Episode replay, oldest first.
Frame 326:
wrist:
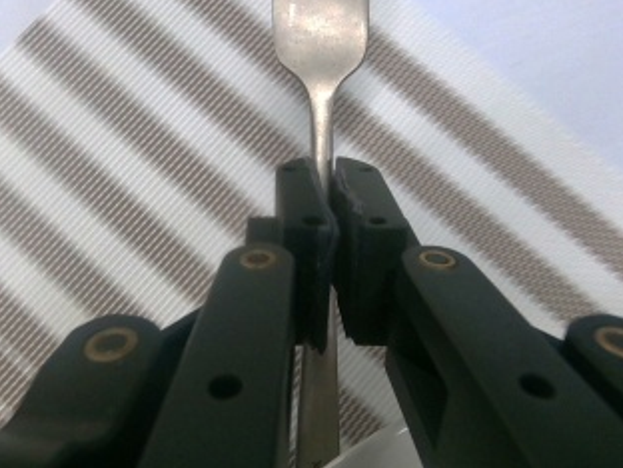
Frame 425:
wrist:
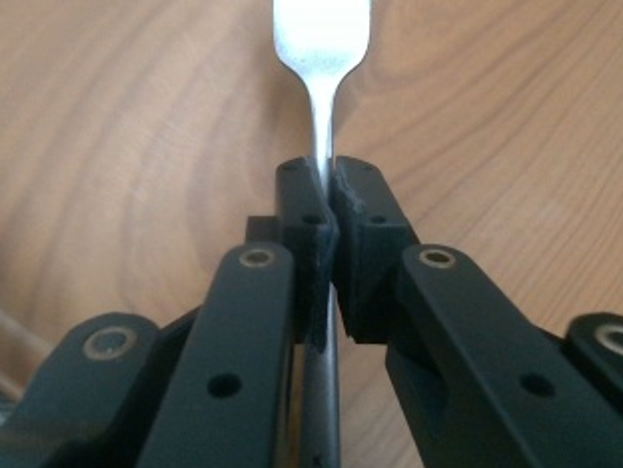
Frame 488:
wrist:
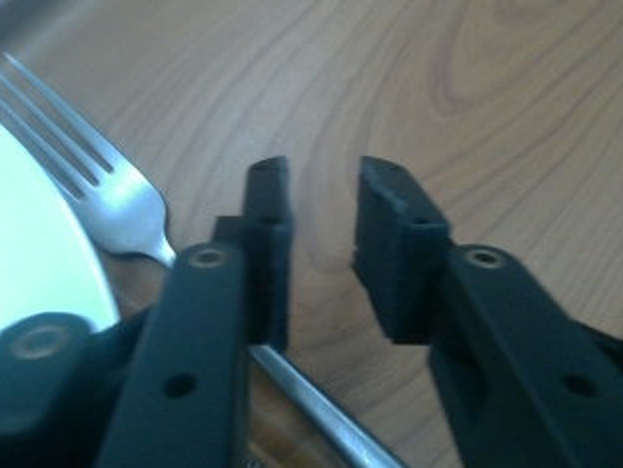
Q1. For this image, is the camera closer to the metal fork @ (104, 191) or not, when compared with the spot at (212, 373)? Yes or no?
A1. no

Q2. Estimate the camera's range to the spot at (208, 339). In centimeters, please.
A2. 6.1

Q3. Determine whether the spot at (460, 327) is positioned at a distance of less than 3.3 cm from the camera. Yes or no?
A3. no

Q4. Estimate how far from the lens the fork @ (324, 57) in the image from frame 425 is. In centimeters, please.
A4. 11.0

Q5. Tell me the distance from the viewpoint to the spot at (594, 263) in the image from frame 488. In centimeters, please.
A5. 15.6

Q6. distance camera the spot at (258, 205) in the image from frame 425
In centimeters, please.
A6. 12.7

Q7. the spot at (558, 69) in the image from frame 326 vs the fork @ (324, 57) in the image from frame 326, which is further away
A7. spot at (558, 69) in the image from frame 326

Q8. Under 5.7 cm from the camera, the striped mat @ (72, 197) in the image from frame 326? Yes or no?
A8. no

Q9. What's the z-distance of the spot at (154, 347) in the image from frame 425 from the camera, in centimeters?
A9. 6.3

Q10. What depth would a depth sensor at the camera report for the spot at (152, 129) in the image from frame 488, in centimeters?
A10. 13.5

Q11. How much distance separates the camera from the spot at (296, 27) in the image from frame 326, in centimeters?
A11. 11.1

